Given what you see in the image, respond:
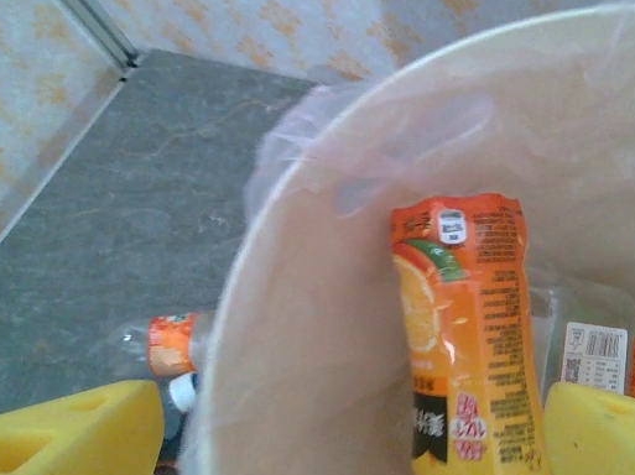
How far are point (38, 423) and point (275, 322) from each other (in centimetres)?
11.3

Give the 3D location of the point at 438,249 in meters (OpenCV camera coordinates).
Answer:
(0.053, 0.005, 0.208)

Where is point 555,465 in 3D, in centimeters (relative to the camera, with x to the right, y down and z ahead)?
(4.5, 4.3, 8.8)

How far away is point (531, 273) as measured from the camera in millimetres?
275

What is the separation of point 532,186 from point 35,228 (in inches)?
25.06

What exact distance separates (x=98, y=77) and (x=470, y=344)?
786 mm

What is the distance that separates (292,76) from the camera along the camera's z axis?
636 mm

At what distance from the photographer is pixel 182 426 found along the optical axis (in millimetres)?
454

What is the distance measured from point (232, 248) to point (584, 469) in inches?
19.32

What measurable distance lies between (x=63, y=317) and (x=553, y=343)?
0.533 meters

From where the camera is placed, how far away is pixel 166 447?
0.444 meters

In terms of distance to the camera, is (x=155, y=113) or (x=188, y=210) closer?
(x=188, y=210)

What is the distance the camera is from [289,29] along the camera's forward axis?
1.817 feet

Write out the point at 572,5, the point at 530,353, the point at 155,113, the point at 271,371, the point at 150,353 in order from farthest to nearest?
the point at 155,113 > the point at 150,353 > the point at 572,5 > the point at 530,353 > the point at 271,371

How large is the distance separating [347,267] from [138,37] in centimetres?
69.0

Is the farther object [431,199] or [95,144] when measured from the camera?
[95,144]

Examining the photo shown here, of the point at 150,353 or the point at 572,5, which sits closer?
the point at 572,5

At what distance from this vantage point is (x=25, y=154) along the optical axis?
2.434 feet

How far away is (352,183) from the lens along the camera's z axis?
20.3cm

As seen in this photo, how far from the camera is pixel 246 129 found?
0.621 metres

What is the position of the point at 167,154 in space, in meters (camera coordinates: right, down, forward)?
(-0.195, -0.110, 0.645)

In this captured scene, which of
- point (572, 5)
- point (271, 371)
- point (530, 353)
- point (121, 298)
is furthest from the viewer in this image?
point (121, 298)

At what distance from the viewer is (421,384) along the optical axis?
0.213 m
